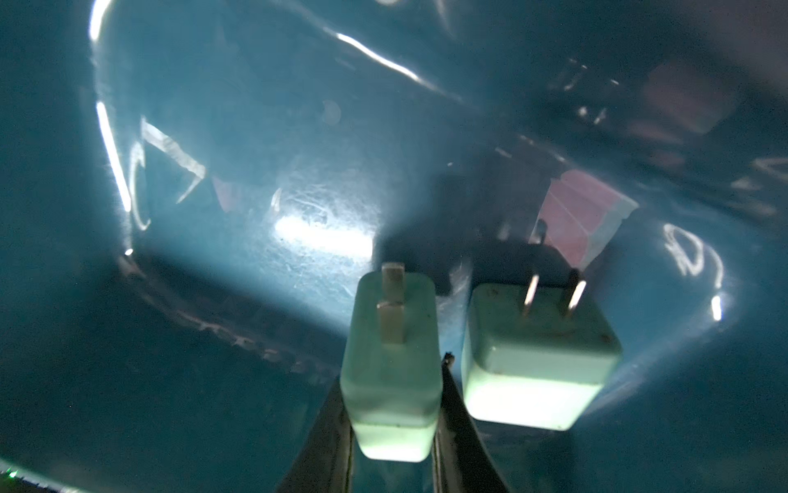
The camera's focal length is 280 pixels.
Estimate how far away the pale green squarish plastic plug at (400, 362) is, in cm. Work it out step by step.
Real span ≈ 2.7 cm
Edges: (344, 358), (440, 365)
Span in the image = √((440 − 344)² + (365 − 358)²) = 96 px
Depth = focal length × real span / span in the image = 280 × 2.7 / 96 = 7.9 cm
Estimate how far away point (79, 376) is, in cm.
10.8
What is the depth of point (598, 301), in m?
0.106
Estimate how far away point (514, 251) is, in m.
0.101
